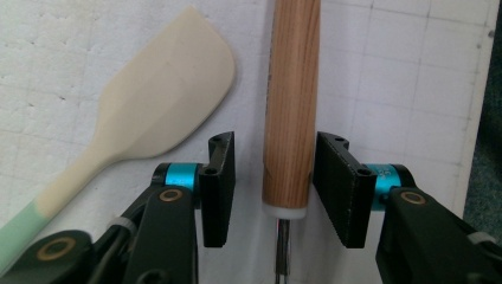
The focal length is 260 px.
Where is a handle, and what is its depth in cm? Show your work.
Pixel: (290, 126)
Edge pixels: (267, 107), (315, 110)
Size in pixels = sqrt((315 - 267)^2 + (110 - 107)^2) = 48 px
True size ≈ 1.7 cm
Depth = focal length * true size / size in pixels = 260 * 1.7 / 48 = 9.2 cm
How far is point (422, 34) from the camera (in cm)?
10.7
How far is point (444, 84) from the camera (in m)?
0.107
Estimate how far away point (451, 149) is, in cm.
10.7
